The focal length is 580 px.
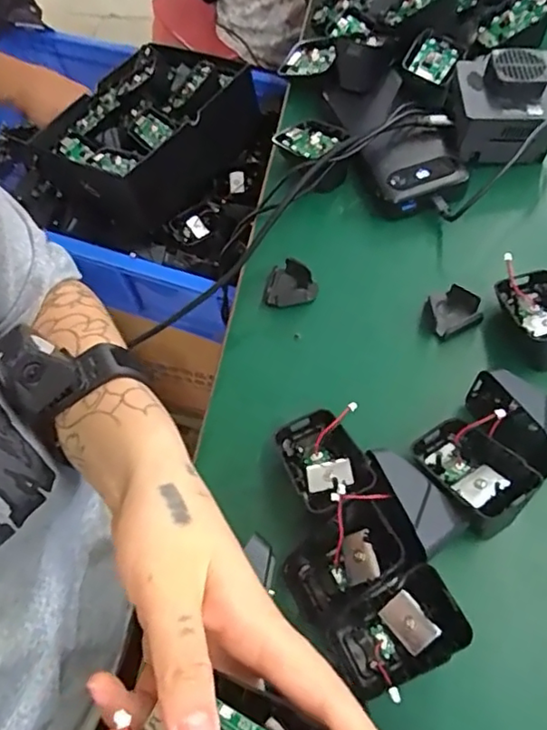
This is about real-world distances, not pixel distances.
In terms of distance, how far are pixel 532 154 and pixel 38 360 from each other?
1.377 ft

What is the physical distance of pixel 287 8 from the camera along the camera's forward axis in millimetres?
926

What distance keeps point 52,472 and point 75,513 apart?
2.74 inches

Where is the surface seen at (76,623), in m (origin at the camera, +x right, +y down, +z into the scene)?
(-0.131, 0.173, 0.384)

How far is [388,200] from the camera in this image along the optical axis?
1.499ft

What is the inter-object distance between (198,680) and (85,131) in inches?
27.89

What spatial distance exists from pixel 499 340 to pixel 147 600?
306mm

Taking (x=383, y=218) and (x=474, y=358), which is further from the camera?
(x=383, y=218)

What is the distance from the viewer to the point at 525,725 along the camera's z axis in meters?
0.311

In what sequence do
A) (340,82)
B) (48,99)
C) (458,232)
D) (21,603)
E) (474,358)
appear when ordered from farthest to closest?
(48,99) > (340,82) > (458,232) > (474,358) > (21,603)

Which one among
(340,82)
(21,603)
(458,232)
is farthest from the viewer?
(340,82)

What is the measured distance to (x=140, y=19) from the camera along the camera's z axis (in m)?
2.072

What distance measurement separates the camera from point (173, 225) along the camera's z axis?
0.760 meters

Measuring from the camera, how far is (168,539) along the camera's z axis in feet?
0.735

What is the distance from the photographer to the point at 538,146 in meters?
0.469

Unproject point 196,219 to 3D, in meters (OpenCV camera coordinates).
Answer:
(-0.104, -0.196, 0.776)

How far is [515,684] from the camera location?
1.047ft

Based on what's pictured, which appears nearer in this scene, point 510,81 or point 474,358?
point 474,358

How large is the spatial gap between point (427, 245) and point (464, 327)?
0.253 ft

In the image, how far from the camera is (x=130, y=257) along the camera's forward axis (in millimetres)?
700

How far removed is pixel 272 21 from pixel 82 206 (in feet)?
1.562

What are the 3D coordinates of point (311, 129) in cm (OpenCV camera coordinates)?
(3.3, -20.4, 50.0)

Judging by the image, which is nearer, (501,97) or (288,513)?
(288,513)
